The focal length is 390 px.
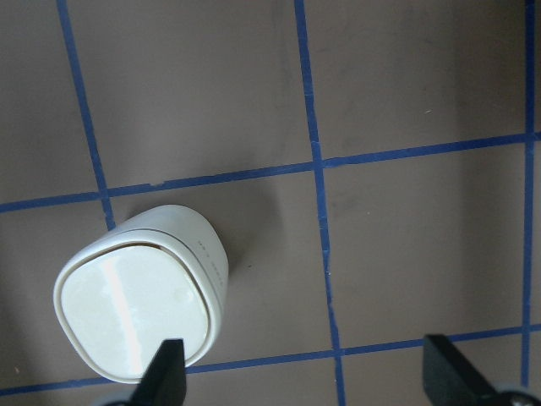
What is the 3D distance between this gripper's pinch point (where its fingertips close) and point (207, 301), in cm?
18.3

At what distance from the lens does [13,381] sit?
0.498 meters

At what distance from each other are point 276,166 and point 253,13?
158 millimetres

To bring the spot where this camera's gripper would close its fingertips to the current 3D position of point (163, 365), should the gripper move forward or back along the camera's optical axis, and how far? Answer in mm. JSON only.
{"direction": "back", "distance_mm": 37}

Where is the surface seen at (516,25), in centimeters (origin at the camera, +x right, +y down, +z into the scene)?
(25.0, -18.1, 40.2)

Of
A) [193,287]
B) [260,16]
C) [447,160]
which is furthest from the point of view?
[447,160]

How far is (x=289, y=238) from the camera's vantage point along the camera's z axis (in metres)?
0.455

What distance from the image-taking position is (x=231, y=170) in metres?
0.435

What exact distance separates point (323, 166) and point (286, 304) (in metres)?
0.173

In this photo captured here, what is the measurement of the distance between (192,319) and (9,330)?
30.6cm

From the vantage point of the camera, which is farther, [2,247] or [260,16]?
[2,247]

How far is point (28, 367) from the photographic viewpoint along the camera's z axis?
0.493 m

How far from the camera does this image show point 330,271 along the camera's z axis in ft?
1.525

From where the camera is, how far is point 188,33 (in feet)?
1.314

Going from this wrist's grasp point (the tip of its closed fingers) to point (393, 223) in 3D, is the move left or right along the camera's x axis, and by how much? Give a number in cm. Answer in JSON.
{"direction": "right", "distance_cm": 12.5}

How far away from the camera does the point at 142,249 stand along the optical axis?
0.312m

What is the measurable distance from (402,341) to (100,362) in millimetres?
347

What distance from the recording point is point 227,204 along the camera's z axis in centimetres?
44.4

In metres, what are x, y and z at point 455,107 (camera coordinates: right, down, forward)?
(0.194, -0.100, 0.421)

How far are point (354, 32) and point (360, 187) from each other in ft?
0.537

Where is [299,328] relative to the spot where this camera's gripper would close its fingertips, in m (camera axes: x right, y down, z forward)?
(0.019, 0.098, 0.322)

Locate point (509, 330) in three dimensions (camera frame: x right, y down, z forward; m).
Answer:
(0.292, 0.162, 0.486)

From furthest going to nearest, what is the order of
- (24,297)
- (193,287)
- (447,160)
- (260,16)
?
(24,297), (447,160), (260,16), (193,287)

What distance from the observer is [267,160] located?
1.420 ft

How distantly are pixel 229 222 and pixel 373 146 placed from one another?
0.599ft

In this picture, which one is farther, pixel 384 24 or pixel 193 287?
pixel 384 24

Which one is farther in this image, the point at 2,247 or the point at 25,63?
the point at 2,247
